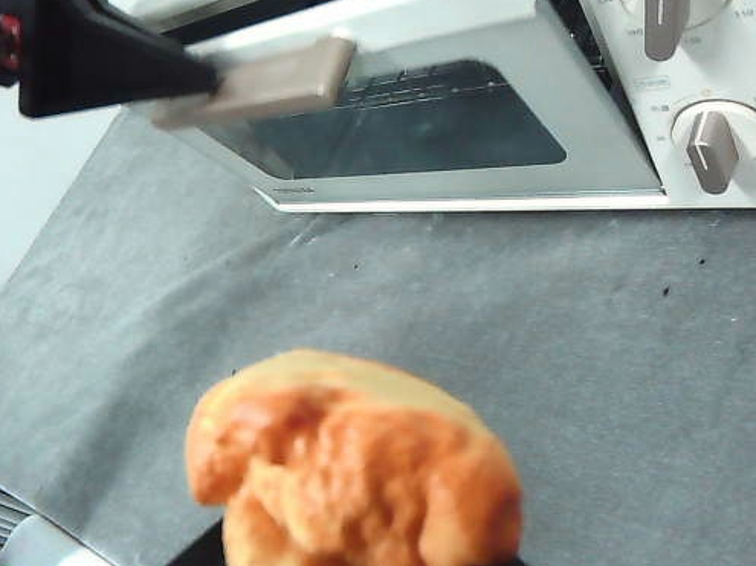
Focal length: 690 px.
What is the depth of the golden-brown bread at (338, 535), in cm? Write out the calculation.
Physical span ≈ 3.8 cm
Endpoints: (223, 535), (520, 535)
Span in pixels = 520 − 223 = 297 px
Depth = focal length × physical span ÷ span in pixels = 690 × 3.8 ÷ 297 = 8.8 cm
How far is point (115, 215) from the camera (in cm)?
77.0
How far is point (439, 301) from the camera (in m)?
0.430
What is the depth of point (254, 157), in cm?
48.5
